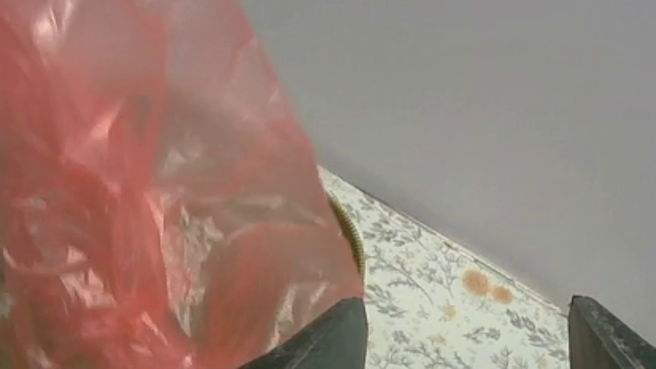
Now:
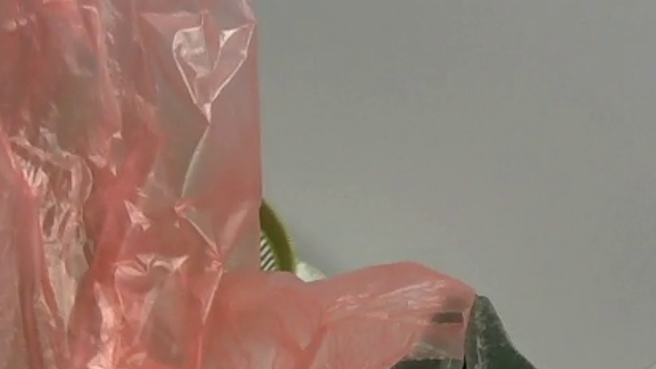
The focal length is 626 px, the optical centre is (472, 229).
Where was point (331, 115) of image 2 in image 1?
[394, 61]
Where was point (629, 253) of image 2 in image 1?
out of view
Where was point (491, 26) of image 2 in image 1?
out of view
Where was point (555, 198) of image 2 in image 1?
[647, 113]
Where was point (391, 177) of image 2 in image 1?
[467, 116]
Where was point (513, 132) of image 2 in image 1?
[591, 48]
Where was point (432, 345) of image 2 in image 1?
on the gripper
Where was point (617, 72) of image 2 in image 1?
out of view
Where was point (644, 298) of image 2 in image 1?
out of view
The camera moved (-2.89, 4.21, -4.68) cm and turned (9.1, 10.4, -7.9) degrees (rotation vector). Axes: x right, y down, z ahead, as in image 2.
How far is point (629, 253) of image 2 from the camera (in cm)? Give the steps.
In image 1: out of view, so can't triangulate
Depth by eye ≈ 77.8 cm
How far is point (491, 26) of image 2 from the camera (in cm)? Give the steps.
In image 1: out of view, so can't triangulate
Depth by eye ≈ 69.8 cm
